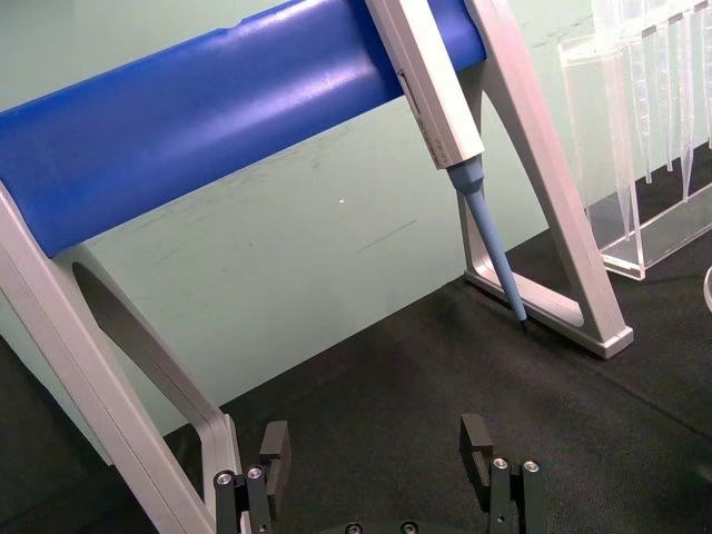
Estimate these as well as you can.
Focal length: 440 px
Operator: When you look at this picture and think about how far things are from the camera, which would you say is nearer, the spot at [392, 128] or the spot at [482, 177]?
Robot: The spot at [482, 177]
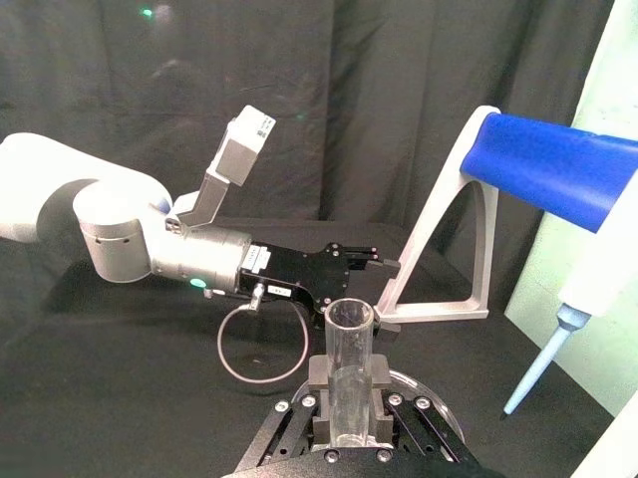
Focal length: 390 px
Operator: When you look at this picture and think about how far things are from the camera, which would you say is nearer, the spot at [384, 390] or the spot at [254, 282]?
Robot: The spot at [384, 390]
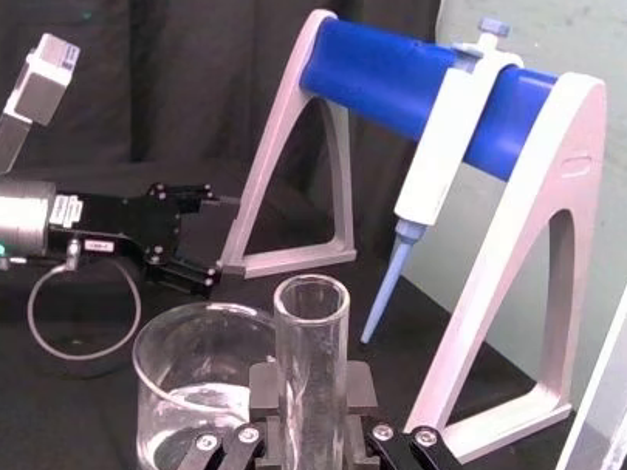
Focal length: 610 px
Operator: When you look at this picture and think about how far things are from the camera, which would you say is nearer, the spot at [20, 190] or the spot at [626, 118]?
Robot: The spot at [20, 190]
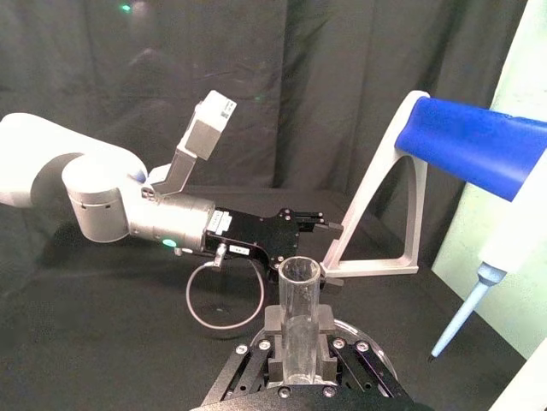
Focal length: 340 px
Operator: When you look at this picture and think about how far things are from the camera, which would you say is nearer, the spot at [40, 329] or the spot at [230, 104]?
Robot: The spot at [230, 104]
